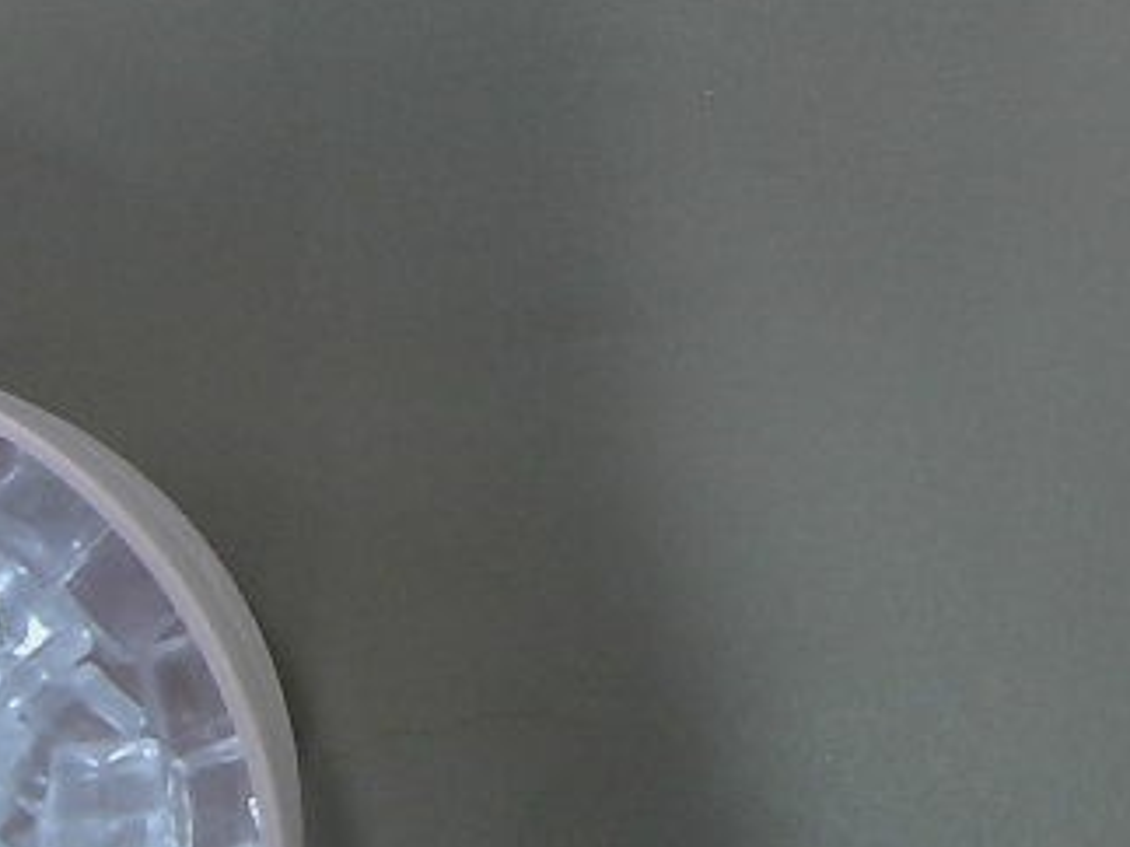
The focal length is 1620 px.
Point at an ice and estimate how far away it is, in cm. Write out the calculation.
Location: (117, 827)
Opposite edges: (38, 827), (184, 813)
Size in the image = sqrt((184 - 38)**2 + (827 - 813)**2) = 147 px
Real size ~ 2.9 cm
Depth = focal length * real size / size in the image = 1620 * 2.9 / 147 = 32.0 cm
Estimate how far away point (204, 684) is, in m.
0.321
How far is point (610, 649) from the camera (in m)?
0.372
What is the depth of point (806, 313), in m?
0.368
